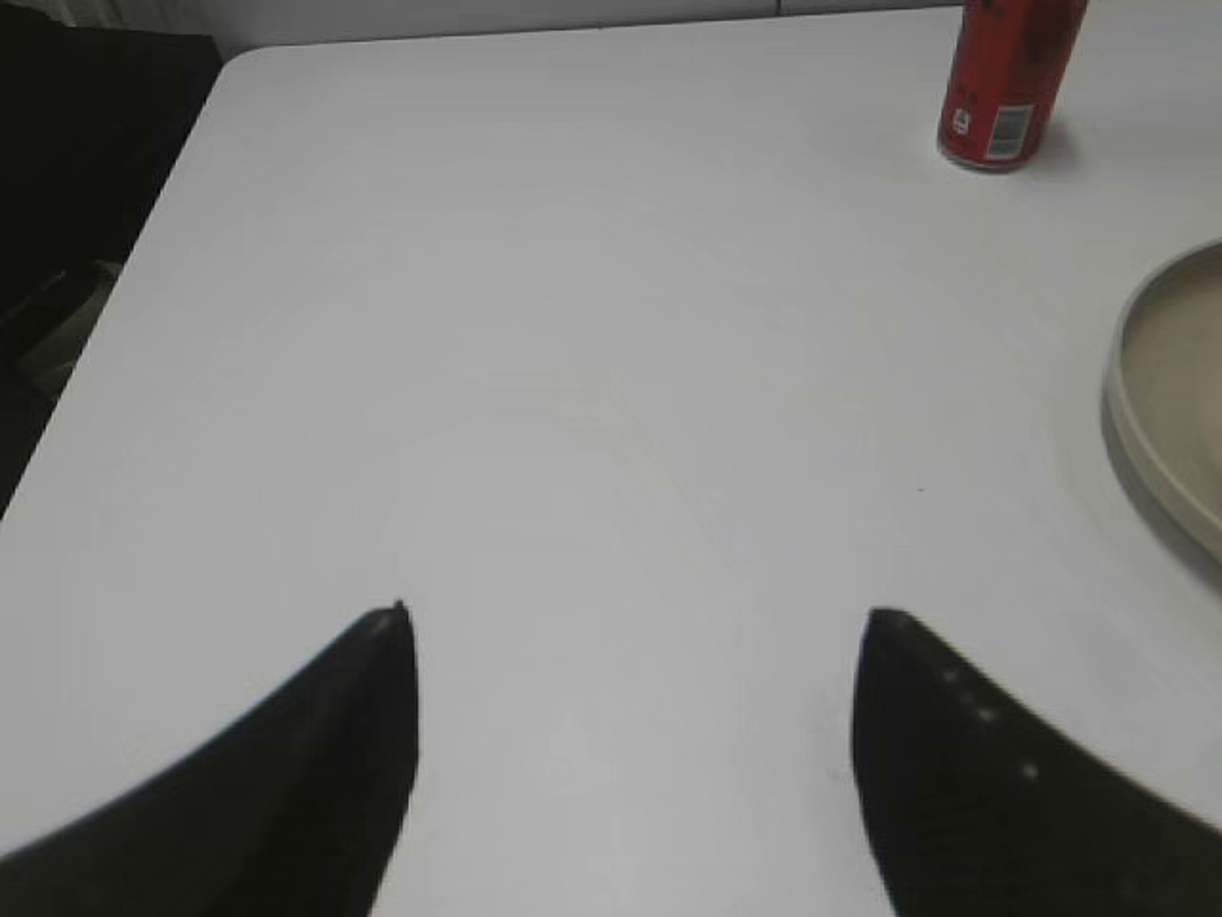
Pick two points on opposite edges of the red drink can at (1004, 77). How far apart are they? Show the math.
True span ≈ 5.4 cm
Edges: (953, 67), (1056, 89)
Span in pixels = √((1056 − 953)² + (89 − 67)²) = 105 px
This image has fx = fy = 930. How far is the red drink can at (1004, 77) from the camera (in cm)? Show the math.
Distance from the camera = focal length × true span ÷ span in pixels = 930 × 5.4 ÷ 105 = 47.8 cm
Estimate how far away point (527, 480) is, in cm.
41.3
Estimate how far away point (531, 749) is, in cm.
33.6
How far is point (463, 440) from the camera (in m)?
0.43
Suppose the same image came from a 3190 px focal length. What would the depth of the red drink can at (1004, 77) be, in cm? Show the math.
Distance from the camera = focal length × true span ÷ span in pixels = 3190 × 5.4 ÷ 105 = 164.1 cm
